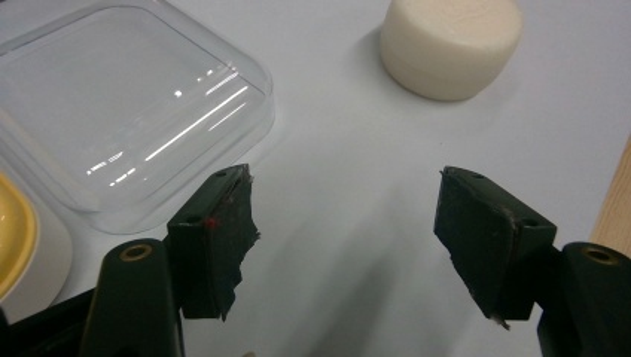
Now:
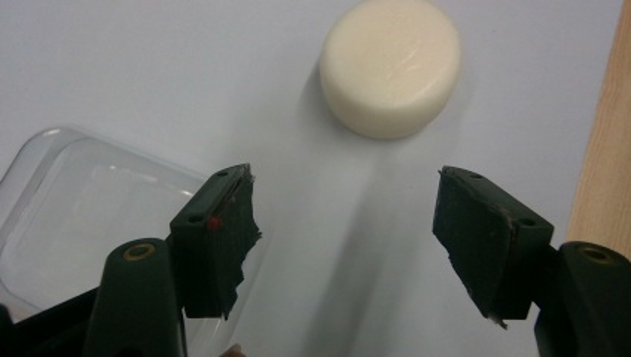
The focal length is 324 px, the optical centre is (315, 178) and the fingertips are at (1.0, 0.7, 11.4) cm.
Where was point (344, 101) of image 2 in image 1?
[406, 26]
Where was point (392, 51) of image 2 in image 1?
[462, 6]
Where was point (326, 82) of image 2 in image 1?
[392, 14]
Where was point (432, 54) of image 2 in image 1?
[500, 17]
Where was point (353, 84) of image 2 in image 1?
[421, 12]
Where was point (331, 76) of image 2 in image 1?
[401, 3]
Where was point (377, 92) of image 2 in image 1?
[442, 25]
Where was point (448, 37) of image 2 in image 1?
[516, 13]
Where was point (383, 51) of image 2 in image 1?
[455, 1]
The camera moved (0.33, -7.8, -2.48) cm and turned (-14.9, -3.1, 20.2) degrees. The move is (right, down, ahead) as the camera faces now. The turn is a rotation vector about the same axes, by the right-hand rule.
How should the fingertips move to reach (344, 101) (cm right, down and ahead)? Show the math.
Same point in image 1: (406, 26)
Lens distortion: small
Corrected for the turn = (406, 26) rotated by (14.9, 3.1, -20.2) degrees = (357, -129)
Shift in y = -129 − 101 = -230 px
Pixels from centre = -129 − 178 = -307 px
Depth = (focal length × move down − pixels from centre × move ahead) / shift = (324 × (-7.8) − (-307) × (-2.48)) / (-230) = (-2527.2 − 761.36) / (-230) = -3288.56 / (-230) = 14.3 cm
Right of the camera = (x − centre x) × depth / focal length = (344 − 315) × 14.3 / 324 = 1.3 cm
Down from the camera = (y − centre y) × depth / focal length = (101 − 178) × 14.3 / 324 = -3.4 cm
From the fingertips = (right, down, depth) − fingertips = (1.3, -3.4, 14.3) − (1.0, 0.7, 11.4) = (0.3, -4.1, 2.9) cm
Would the fingertips close on that exact spot? no
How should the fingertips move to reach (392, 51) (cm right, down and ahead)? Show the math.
Same point in image 1: (462, 6)
Lens distortion: small
Corrected for the turn = (462, 6) rotated by (14.9, 3.1, -20.2) degrees = (416, -187)
Shift in y = -187 − 51 = -238 px
Pixels from centre = -187 − 178 = -365 px
Depth = (focal length × move down − pixels from centre × move ahead) / shift = (324 × (-7.8) − (-365) × (-2.48)) / (-238) = (-2527.2 − 905.2) / (-238) = -3432.4 / (-238) = 14.4 cm
Right of the camera = (x − centre x) × depth / focal length = (392 − 315) × 14.4 / 324 = 3.4 cm
Down from the camera = (y − centre y) × depth / focal length = (51 − 178) × 14.4 / 324 = -5.6 cm
From the fingertips = (right, down, depth) − fingertips = (3.4, -5.6, 14.4) − (1.0, 0.7, 11.4) = (2.4, -6.3, 3.0) cm
Would the fingertips close on that exact spot? no
